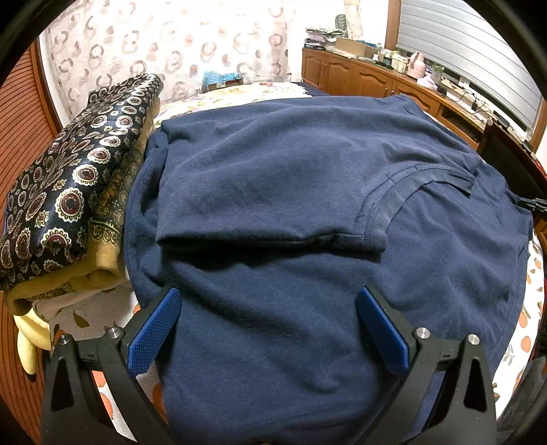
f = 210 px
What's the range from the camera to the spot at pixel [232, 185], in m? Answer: The depth of the spot at pixel [232, 185] is 0.112 metres.
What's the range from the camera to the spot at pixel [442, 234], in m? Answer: The depth of the spot at pixel [442, 234] is 0.110 metres.
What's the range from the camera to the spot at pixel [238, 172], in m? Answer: The depth of the spot at pixel [238, 172] is 0.116 metres.
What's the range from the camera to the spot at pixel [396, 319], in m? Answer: The depth of the spot at pixel [396, 319] is 0.070 metres.
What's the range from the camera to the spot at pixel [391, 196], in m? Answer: The depth of the spot at pixel [391, 196] is 0.121 metres.
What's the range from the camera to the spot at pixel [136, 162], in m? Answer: The depth of the spot at pixel [136, 162] is 0.142 metres.
